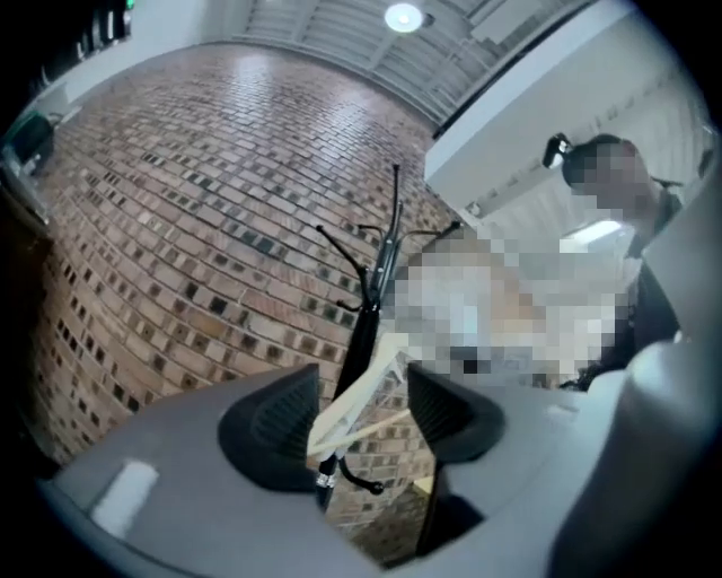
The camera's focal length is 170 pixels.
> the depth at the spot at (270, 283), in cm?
about 49.8 cm
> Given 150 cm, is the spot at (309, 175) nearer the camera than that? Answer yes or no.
yes
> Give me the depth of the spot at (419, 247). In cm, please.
about 87.0 cm
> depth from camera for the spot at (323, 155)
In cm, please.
about 77.1 cm
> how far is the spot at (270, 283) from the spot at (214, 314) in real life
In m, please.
about 0.192 m
